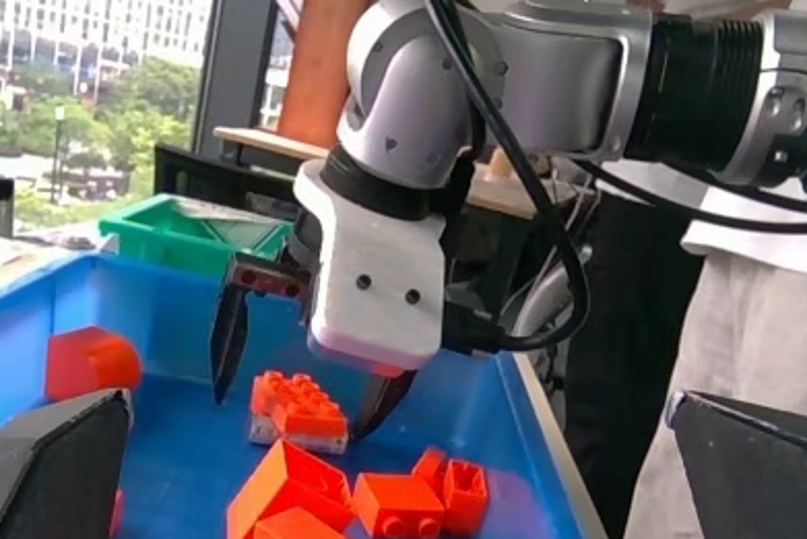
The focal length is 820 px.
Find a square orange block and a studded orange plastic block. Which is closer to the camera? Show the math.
Square orange block: pixel (399, 509), depth ≈ 33.2 cm
Studded orange plastic block: pixel (287, 480), depth ≈ 27.2 cm
Depths: 27.2 < 33.2
Closer: studded orange plastic block
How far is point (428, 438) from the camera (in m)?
0.445
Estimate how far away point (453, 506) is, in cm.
34.3
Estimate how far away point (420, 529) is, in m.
0.337
